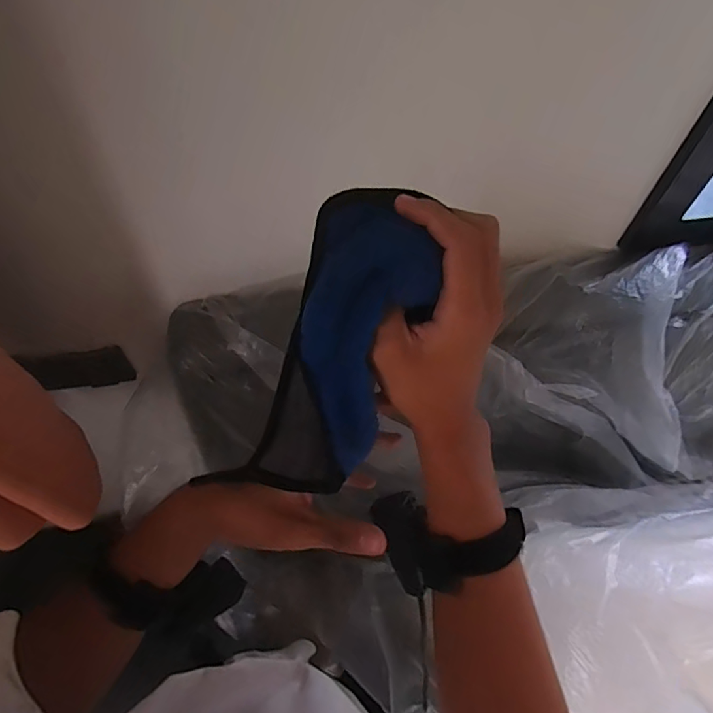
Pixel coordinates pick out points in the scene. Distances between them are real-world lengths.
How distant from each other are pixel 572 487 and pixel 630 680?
216mm

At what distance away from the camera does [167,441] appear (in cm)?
69.1

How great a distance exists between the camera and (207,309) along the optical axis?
59.3cm

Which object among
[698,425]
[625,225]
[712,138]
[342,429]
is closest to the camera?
[342,429]

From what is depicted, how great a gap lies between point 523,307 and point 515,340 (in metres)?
0.041

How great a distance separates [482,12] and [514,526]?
607mm

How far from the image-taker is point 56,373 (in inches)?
26.37

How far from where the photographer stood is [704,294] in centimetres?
64.3

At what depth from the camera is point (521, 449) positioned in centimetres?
72.8

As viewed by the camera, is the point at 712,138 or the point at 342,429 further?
the point at 712,138

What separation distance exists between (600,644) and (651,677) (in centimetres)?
7.8

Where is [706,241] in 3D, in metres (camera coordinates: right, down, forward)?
(0.461, -0.151, 0.660)

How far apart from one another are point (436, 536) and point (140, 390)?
473 millimetres

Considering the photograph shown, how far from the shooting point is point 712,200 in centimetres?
65.3

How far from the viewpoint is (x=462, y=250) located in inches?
10.10

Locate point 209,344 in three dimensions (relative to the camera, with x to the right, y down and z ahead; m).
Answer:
(-0.170, -0.013, 0.573)

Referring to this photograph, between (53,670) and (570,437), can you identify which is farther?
(570,437)

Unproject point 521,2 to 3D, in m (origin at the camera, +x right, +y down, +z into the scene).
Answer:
(0.196, -0.420, 0.597)

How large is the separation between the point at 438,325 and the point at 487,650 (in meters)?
0.211

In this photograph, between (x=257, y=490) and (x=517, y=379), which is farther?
(x=517, y=379)

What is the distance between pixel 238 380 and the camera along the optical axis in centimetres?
58.1

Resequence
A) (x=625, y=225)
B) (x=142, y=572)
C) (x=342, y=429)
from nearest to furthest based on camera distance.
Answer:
1. (x=342, y=429)
2. (x=142, y=572)
3. (x=625, y=225)

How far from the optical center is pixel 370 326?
0.280 meters
